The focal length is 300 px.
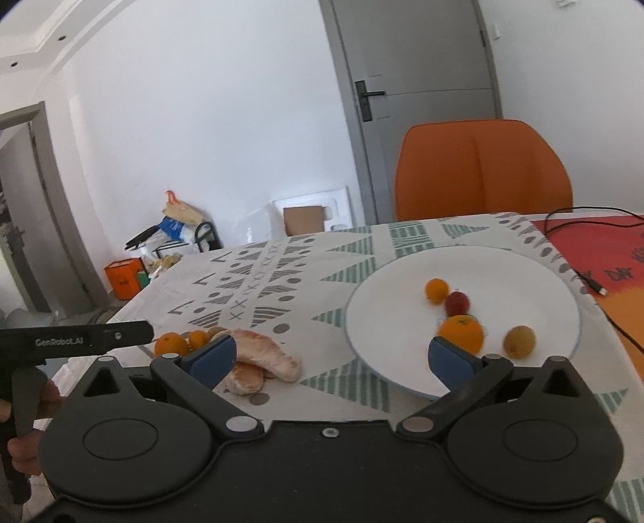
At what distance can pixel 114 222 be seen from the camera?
79.99 inches

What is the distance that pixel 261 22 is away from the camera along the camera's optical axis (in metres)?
1.260

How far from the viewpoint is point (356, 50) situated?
1.296m

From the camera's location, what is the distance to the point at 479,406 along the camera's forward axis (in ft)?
0.210

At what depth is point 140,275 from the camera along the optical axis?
198.6cm

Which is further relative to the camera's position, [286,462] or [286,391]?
[286,391]

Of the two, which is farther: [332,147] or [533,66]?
[332,147]

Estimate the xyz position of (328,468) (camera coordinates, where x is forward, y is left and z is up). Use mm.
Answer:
(45, 0, -36)

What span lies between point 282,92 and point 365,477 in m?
1.764

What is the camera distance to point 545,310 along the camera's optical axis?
21.3cm

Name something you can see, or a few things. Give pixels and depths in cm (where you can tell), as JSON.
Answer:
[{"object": "white plate", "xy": [403, 306], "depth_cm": 28.5}, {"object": "red fruit", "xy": [458, 303], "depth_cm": 25.7}, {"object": "red-orange mat", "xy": [604, 246]}, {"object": "brownish fruit", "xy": [519, 341], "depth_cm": 19.1}, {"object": "pomelo segments", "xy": [262, 358], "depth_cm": 24.8}, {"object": "black cable", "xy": [594, 287]}]

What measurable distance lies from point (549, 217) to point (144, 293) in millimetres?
746

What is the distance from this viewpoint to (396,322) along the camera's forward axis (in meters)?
0.269

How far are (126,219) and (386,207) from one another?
6.530 feet

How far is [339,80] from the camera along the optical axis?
138.8cm

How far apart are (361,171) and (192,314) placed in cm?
142.8

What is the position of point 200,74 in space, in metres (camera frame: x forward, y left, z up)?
(1.443, 0.805, 1.179)

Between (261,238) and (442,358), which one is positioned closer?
(442,358)
